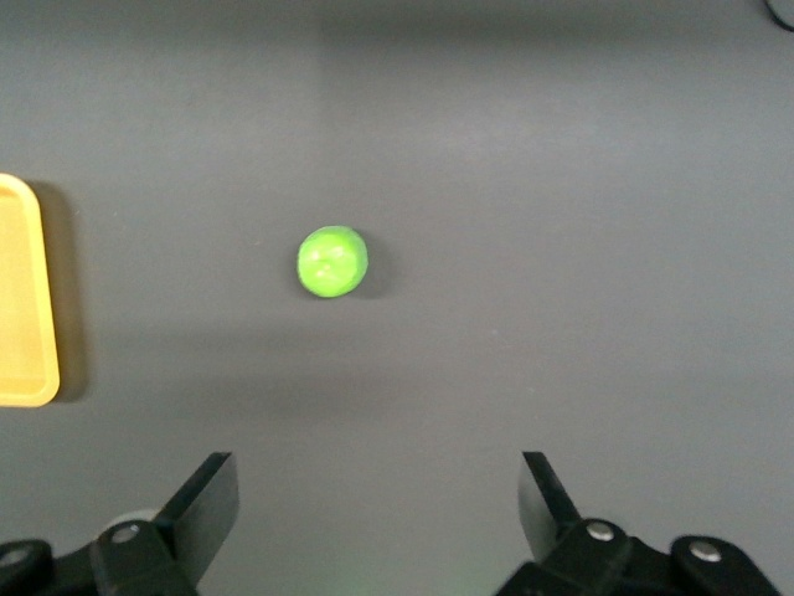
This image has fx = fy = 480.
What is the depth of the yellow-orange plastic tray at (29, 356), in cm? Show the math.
Physical size ≈ 25.0 cm
Opposite edges: (29, 189), (29, 406)
Size in pixels = 406 - 189 = 217 px
Distance from the camera = focal length × physical size / size in pixels = 480 × 25.0 / 217 = 55.3 cm
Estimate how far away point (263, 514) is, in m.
0.614
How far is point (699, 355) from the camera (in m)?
0.566
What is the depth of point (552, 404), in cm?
58.0
